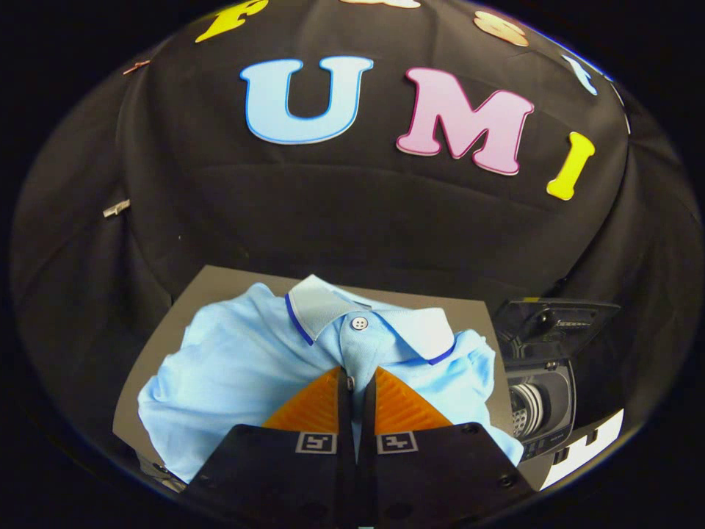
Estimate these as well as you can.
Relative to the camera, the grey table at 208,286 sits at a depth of 27.2 centimetres.
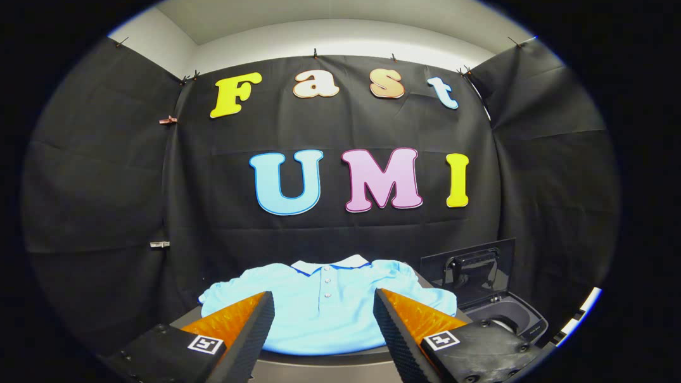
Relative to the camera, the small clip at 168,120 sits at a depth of 76.5 centimetres.
